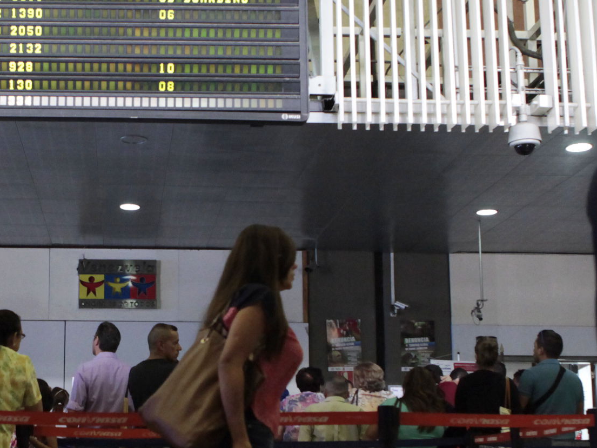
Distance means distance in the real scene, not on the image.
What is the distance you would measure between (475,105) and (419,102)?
13.9 inches

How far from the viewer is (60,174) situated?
326 inches

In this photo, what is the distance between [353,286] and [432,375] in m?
3.78

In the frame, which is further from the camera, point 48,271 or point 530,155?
point 48,271

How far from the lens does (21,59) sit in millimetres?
6104

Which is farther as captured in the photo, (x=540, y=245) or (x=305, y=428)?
(x=540, y=245)

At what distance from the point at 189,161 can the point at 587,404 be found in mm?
6401

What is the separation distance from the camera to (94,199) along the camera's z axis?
9.15 metres

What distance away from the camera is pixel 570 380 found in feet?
25.5

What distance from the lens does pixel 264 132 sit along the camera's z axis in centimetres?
715

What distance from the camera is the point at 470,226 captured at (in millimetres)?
10646

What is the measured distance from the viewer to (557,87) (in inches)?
278

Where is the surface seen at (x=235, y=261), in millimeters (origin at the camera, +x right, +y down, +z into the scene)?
(-202, 121, 3483)

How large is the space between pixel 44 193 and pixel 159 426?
19.1ft

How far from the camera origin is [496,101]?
22.8 ft

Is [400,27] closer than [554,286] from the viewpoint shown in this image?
Yes

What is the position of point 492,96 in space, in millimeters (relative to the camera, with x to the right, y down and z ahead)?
(1153, -764, 6952)

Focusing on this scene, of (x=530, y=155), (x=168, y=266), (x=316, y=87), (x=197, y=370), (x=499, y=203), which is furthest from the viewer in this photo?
(x=168, y=266)

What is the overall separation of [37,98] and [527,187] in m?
4.46

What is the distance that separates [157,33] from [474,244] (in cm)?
600

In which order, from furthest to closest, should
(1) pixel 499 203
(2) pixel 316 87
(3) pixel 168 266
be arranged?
(3) pixel 168 266 → (1) pixel 499 203 → (2) pixel 316 87

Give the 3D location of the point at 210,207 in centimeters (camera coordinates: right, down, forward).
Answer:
(-77, -14, 956)

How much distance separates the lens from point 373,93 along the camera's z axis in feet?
23.2
